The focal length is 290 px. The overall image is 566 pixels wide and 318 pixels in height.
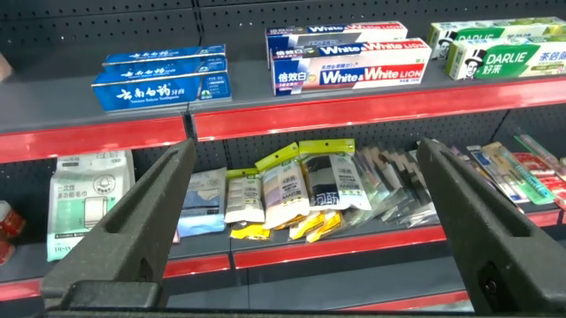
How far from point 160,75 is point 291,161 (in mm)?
449

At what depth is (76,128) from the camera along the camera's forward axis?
40.2cm

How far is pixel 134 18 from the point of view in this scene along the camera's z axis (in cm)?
57.8

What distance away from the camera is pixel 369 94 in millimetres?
421

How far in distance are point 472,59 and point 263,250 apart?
555 millimetres

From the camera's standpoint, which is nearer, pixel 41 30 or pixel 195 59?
pixel 195 59

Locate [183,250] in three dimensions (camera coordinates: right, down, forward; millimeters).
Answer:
(-235, 223, 709)

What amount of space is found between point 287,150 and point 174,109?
1.400 feet

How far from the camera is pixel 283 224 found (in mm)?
709

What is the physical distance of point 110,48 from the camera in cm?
57.8

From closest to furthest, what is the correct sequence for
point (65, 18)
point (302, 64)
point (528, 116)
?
point (302, 64) → point (65, 18) → point (528, 116)

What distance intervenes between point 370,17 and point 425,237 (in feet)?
1.71

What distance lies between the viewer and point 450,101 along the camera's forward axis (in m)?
0.43

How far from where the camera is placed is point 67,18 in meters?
0.56

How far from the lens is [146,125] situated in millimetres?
406

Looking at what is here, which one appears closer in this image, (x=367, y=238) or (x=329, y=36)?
(x=329, y=36)

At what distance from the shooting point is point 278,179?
2.486ft

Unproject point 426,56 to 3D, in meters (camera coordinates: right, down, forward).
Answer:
(0.203, -0.142, 0.407)

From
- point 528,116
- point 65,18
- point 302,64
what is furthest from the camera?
point 528,116

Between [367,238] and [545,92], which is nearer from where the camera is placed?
[545,92]

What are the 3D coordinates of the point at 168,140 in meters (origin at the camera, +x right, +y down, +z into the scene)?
(-0.160, -0.025, 0.417)

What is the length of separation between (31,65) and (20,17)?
0.340 ft
